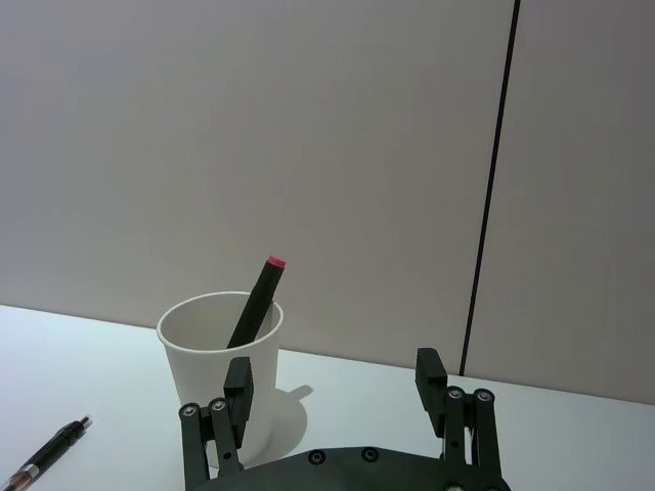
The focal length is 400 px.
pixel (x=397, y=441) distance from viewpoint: 32.8cm
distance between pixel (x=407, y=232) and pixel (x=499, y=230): 7.8cm
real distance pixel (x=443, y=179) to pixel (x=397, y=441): 22.0cm
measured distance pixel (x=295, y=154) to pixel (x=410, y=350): 22.5cm
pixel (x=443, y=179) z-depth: 34.0cm
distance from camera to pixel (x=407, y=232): 36.6cm
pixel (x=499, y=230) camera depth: 34.4cm
